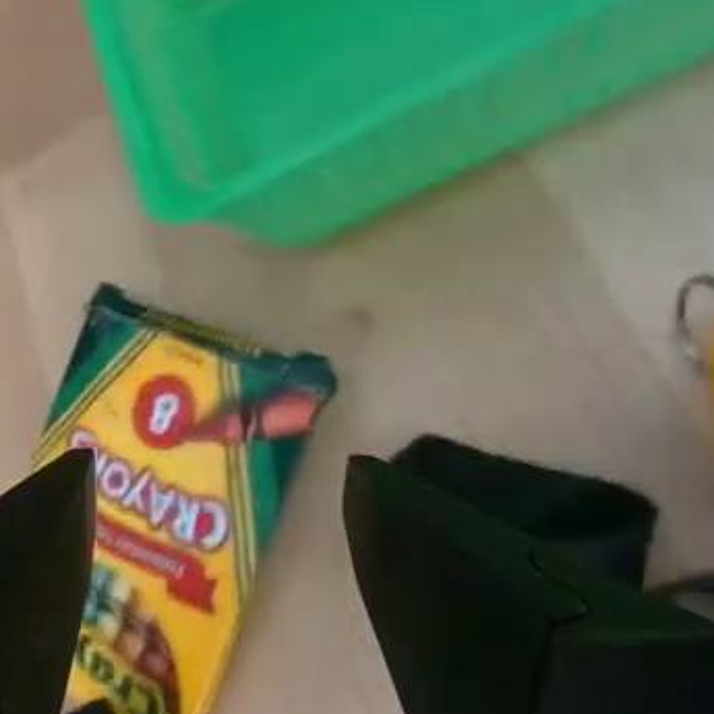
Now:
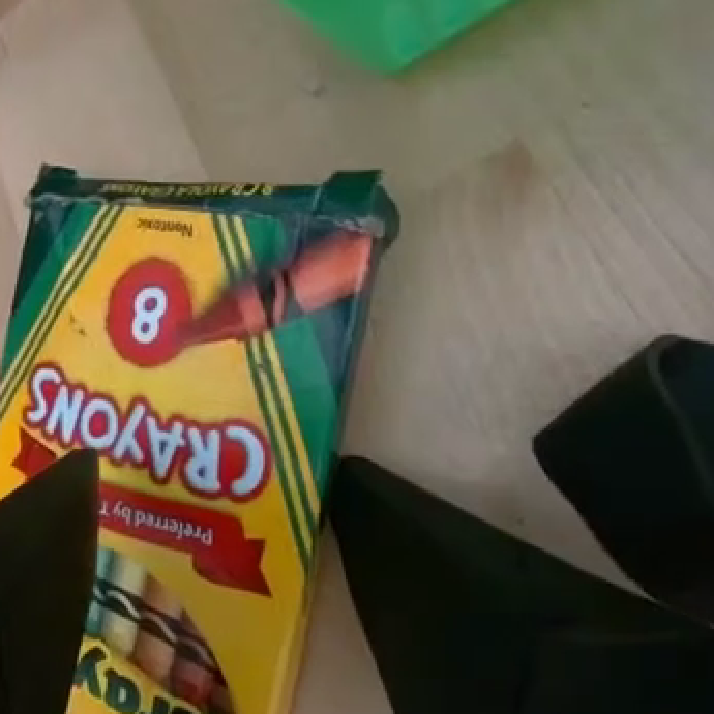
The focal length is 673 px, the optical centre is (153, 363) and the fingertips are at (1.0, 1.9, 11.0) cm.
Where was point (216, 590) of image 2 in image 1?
[179, 607]
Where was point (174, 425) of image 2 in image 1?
[169, 491]
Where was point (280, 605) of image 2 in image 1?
[220, 623]
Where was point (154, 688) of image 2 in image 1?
[126, 668]
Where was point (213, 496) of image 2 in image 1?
[187, 545]
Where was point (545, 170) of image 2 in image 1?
[379, 327]
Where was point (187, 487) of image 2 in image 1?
[171, 535]
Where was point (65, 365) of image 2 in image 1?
[98, 432]
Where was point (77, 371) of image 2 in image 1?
[106, 439]
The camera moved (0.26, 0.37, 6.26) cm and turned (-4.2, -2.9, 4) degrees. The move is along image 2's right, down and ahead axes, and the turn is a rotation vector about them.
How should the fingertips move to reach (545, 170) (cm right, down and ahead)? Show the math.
Match in image 1: (379, 327)
Lens distortion: small
Corrected for the turn = (379, 327) rotated by (4.2, 2.9, -4) degrees = (415, 259)
Disparity in x = 415 − 545 = -130 px
Pixels from centre = 415 − 153 = 262 px
Depth = (focal length × move right − pixels from centre × move ahead) ÷ disparity = (673 × 0.26 − 262 × 6.26) ÷ (-130) = (174.98 − 1640.12) ÷ (-130) = -1465.14 ÷ (-130) = 11.3 cm
Right of the camera = (x − centre x) × depth ÷ focal length = (545 − 153) × 11.3 ÷ 673 = 6.6 cm
Down from the camera = (y − centre y) × depth ÷ focal length = (170 − 363) × 11.3 ÷ 673 = -3.2 cm
Offset = (right, down, depth) − fingertips = (6.6, -3.2, 11.3) − (1.0, 1.9, 11.0) = (5.6, -5.1, 0.3) cm
Between the fingers? no
